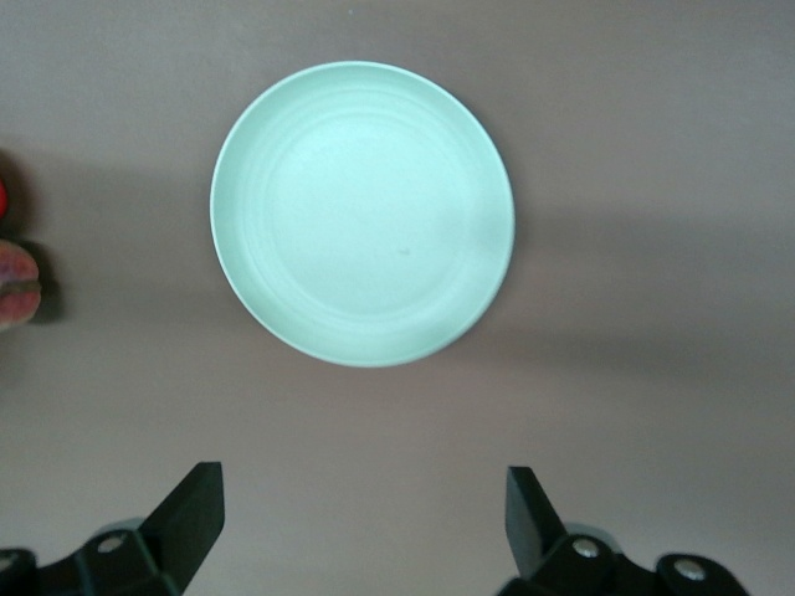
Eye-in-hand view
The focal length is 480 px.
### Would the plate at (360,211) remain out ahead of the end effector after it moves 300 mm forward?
no

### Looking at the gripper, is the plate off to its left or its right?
left

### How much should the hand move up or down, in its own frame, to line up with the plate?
up by 103 mm

